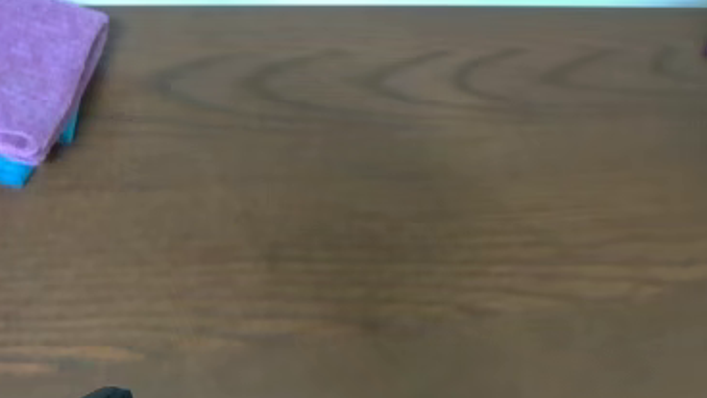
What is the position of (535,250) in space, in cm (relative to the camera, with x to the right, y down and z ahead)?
(16.3, 4.6, 54.6)

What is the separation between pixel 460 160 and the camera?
587 mm

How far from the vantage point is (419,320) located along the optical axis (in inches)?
19.91

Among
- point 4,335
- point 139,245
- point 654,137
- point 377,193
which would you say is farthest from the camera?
point 654,137

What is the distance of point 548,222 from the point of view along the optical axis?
56.2 centimetres

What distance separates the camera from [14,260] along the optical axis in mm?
502

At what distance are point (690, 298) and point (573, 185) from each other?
14.8 cm

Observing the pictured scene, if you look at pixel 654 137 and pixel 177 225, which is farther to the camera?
pixel 654 137

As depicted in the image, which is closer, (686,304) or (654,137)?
(686,304)

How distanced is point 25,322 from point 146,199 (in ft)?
0.41

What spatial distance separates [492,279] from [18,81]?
0.41m

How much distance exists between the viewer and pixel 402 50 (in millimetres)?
646

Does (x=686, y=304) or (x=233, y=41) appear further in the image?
(x=233, y=41)

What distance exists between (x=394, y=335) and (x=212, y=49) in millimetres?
329

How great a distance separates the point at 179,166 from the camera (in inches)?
21.87

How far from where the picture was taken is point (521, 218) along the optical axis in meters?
0.56

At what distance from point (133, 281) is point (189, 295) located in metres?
0.04

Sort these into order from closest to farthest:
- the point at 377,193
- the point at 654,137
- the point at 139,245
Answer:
the point at 139,245
the point at 377,193
the point at 654,137

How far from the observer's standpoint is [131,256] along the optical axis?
0.51 meters

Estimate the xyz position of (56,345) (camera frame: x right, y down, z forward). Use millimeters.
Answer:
(-212, 105, 474)

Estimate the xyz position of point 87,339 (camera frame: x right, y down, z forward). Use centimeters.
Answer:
(-19.3, 10.3, 47.8)

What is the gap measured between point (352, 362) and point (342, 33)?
338 mm

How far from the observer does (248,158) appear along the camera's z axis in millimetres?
565
